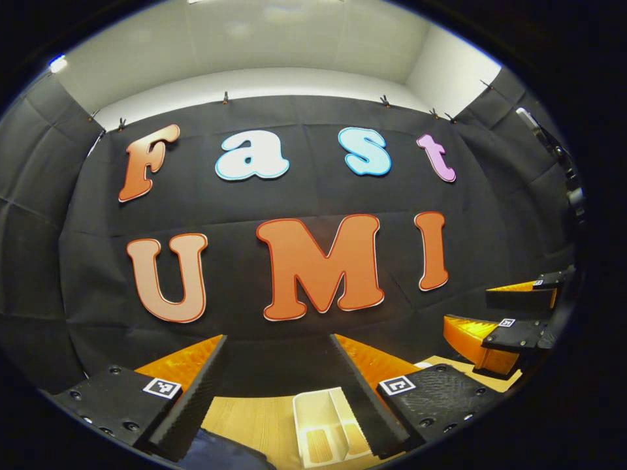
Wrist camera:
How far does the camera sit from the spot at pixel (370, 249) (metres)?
0.622 m
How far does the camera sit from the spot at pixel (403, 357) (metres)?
0.580 m
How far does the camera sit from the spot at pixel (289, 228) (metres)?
0.589 m
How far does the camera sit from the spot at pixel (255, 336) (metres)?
0.532 m
